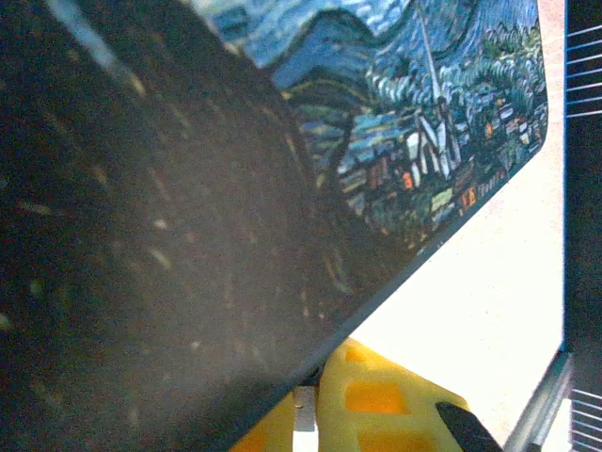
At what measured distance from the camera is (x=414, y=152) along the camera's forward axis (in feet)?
0.21

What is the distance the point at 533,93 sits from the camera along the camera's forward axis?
0.326ft

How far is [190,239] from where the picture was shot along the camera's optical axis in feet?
0.13

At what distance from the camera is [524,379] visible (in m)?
0.40

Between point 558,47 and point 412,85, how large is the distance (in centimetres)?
51.9

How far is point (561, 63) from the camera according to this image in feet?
1.50

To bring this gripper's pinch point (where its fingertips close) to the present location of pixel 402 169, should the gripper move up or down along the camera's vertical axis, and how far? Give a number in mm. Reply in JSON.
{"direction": "up", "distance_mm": 44}

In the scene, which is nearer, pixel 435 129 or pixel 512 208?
pixel 435 129

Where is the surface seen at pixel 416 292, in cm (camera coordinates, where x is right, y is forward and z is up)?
(7.0, 22.2, -4.1)

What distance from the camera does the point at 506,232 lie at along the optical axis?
0.33 meters

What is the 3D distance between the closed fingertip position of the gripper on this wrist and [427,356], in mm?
171

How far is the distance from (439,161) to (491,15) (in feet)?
0.13

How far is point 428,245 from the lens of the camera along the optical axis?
0.230ft

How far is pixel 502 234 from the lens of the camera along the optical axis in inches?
12.93

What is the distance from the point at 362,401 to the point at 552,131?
0.50m

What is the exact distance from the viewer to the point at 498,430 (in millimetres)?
339

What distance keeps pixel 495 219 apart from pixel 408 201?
290mm

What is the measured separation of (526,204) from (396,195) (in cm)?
38.2

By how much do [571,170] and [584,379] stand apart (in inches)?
12.81

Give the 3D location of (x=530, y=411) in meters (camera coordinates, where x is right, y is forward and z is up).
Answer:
(0.266, 0.419, -0.214)

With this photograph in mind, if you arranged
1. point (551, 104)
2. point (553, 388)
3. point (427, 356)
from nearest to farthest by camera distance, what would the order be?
point (427, 356) < point (551, 104) < point (553, 388)

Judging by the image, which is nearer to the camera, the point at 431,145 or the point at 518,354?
the point at 431,145

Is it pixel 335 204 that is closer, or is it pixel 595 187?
pixel 335 204

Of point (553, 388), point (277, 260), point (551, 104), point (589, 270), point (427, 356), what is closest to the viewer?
point (277, 260)

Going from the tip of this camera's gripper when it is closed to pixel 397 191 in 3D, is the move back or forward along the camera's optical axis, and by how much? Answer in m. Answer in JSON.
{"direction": "back", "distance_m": 0.031}

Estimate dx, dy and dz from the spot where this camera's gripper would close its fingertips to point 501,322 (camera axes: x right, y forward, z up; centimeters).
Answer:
(18.4, 24.1, -5.5)

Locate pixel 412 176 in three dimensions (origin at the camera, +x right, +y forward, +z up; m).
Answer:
(0.020, 0.064, 0.009)
